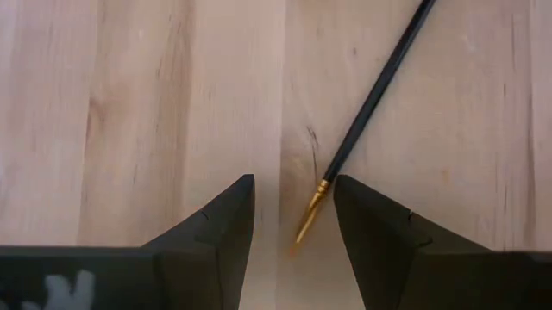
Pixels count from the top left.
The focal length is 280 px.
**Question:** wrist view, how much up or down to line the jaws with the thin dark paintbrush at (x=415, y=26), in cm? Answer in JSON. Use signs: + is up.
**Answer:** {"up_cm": 6.5}

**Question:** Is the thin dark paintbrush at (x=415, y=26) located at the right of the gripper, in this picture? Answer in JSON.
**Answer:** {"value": true}

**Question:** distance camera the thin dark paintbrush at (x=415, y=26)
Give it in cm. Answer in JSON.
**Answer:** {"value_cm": 10.5}

